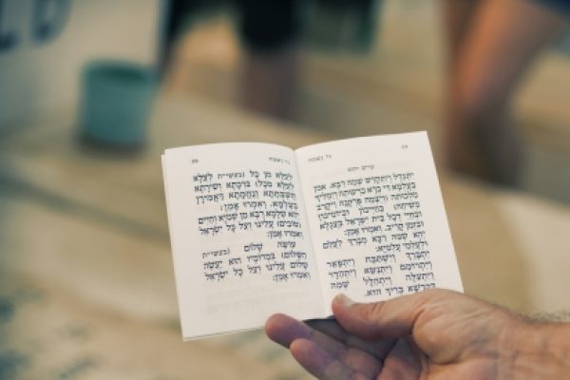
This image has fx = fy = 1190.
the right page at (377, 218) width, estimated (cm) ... 8
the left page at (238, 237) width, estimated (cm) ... 7
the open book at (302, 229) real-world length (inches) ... 6
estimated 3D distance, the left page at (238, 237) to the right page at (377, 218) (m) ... 0.08
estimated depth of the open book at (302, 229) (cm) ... 66
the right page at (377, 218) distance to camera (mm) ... 666
